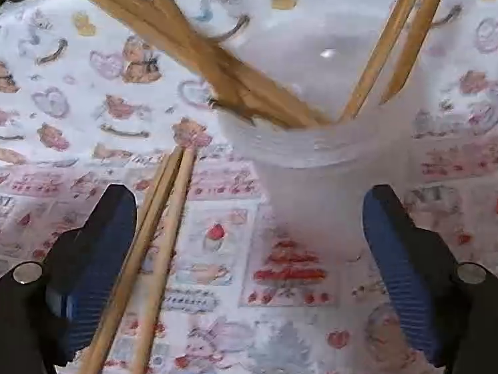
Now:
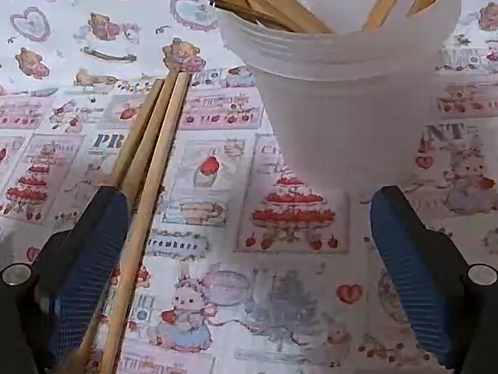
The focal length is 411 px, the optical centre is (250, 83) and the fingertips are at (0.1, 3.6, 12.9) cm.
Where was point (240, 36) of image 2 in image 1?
[234, 129]
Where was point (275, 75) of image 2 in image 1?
[267, 163]
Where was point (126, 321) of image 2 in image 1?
[145, 366]
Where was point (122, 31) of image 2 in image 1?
[135, 111]
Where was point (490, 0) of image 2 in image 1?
[469, 68]
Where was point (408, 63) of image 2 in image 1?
[385, 141]
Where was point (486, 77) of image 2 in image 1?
[467, 140]
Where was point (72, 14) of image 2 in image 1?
[89, 95]
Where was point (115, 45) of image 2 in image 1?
[129, 123]
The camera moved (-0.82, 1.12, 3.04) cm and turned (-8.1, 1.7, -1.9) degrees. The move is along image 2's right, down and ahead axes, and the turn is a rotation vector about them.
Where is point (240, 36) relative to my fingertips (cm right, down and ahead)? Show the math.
In image 1: (234, 129)
Lens distortion: small
Without the rotation = (234, 129) rotated by (8.1, -1.7, 1.9) degrees = (221, 70)
Disparity in y = 70 - 36 = 34 px
Pixels from centre = 70 - 83 = -13 px
Depth = (focal length * move down - pixels from centre * move ahead) / disparity = (411 * 1.12 - (-13) * 3.04) / 34 = (460.32 - (-39.52)) / 34 = 499.84 / 34 = 14.7 cm
Right of the camera = (x - centre x) * depth / focal length = (240 - 250) * 14.7 / 411 = -0.4 cm
Down from the camera = (y - centre y) * depth / focal length = (36 - 83) * 14.7 / 411 = -1.7 cm
From the fingertips = (right, down, depth) - fingertips = (-0.4, -1.7, 14.7) - (0.1, 3.6, 12.9) = (-0.5, -5.3, 1.8) cm
Is that point where the fingertips would close? no
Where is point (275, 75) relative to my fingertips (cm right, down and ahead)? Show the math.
In image 1: (267, 163)
Lens distortion: small
Without the rotation = (267, 163) rotated by (8.1, -1.7, 1.9) degrees = (253, 104)
Disparity in y = 104 - 75 = 29 px
Pixels from centre = 104 - 83 = 21 px
Depth = (focal length * move down - pixels from centre * move ahead) / disparity = (411 * 1.12 - 21 * 3.04) / 29 = (460.32 - 63.84) / 29 = 396.48 / 29 = 13.7 cm
Right of the camera = (x - centre x) * depth / focal length = (275 - 250) * 13.7 / 411 = 0.8 cm
Down from the camera = (y - centre y) * depth / focal length = (75 - 83) * 13.7 / 411 = -0.3 cm
From the fingertips = (right, down, depth) - fingertips = (0.8, -0.3, 13.7) - (0.1, 3.6, 12.9) = (0.7, -3.9, 0.8) cm
Is that point where the fingertips would close? no
